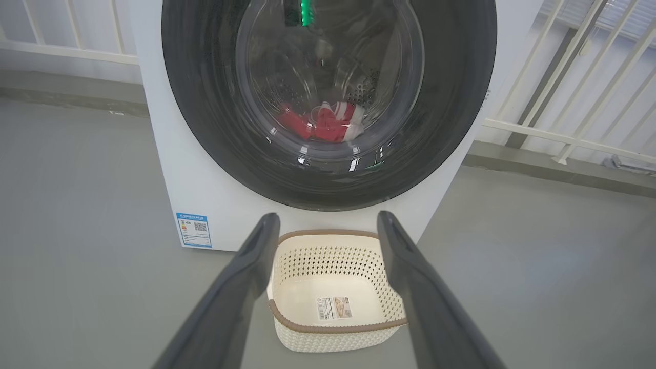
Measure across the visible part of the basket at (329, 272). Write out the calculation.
Real size ≈ 23.6 cm
Edge pixels: (321, 230), (345, 350)
Size in pixels = √((345 − 321)² + (350 − 230)²) = 122 px
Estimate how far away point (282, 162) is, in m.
0.448
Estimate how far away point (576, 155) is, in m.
1.356
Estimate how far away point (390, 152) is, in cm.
44.1
